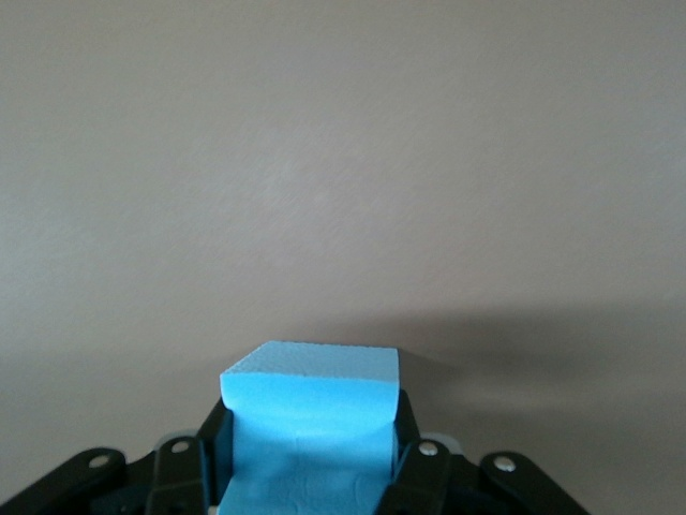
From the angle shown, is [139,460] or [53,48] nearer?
[139,460]

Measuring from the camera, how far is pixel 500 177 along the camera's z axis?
18.5cm

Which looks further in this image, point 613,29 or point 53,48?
point 53,48

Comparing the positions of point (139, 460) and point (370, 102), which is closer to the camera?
point (139, 460)

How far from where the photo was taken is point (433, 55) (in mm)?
189

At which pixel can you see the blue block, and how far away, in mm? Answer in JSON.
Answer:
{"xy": [311, 413], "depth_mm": 132}

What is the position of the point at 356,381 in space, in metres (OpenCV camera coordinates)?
(0.003, 0.039, 0.132)

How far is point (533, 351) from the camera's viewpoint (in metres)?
0.182

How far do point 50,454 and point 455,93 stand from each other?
10.33 inches

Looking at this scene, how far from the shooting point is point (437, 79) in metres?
0.188

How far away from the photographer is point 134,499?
103mm

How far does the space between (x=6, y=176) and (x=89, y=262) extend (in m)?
0.064

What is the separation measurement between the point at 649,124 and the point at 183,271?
0.220 m

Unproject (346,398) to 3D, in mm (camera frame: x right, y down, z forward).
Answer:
(0, 44, 132)

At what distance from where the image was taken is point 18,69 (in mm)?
212

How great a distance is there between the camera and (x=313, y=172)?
0.194 metres

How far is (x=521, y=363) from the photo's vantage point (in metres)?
0.182

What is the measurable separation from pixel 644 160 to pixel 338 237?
13.8cm
